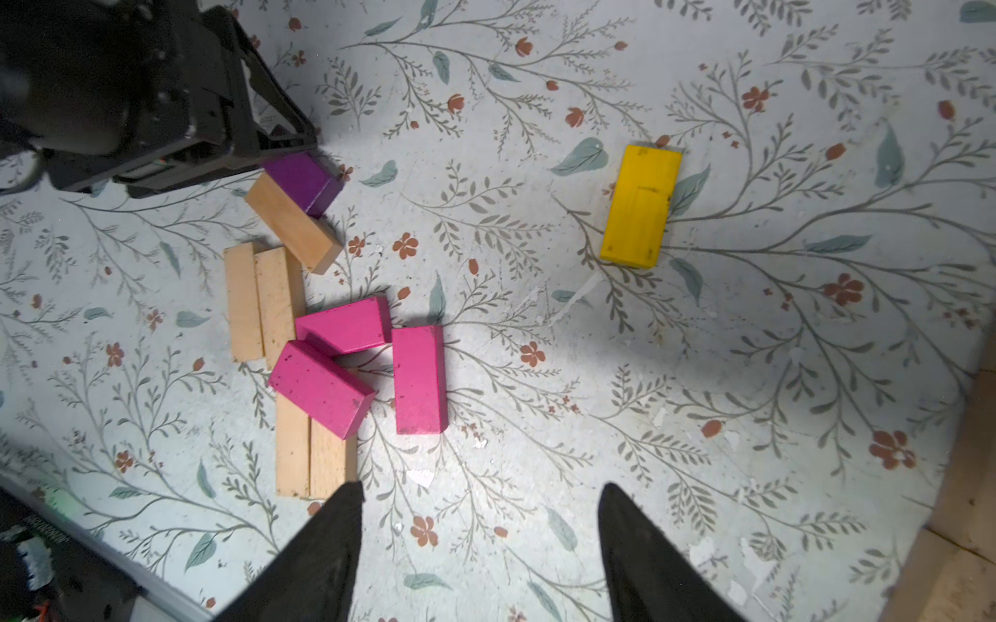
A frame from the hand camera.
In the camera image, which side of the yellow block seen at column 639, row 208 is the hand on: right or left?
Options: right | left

left

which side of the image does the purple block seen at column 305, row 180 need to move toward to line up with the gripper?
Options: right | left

right

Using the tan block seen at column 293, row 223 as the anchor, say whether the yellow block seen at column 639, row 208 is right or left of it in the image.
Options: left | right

right

